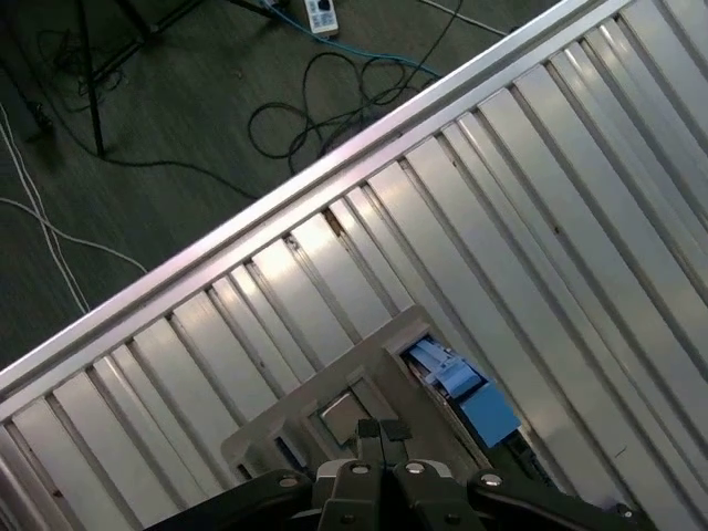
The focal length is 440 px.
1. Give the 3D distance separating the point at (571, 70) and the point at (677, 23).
About 11.0cm
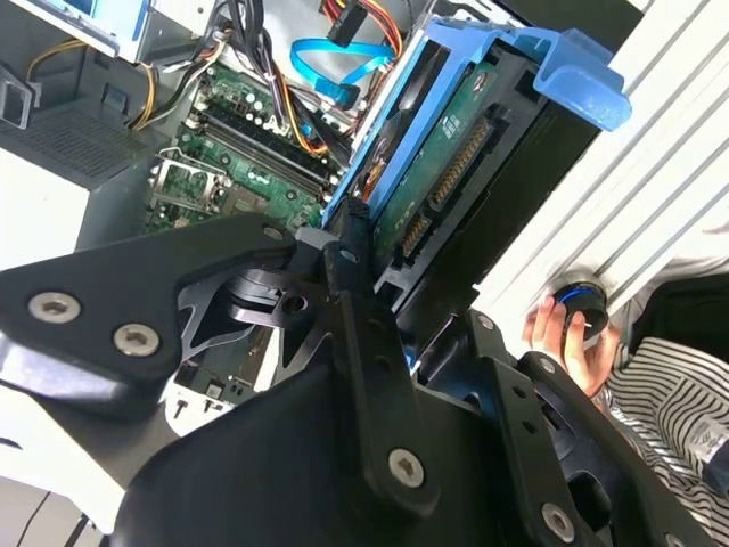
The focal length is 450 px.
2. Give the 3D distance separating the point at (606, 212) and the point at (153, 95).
About 47.4cm
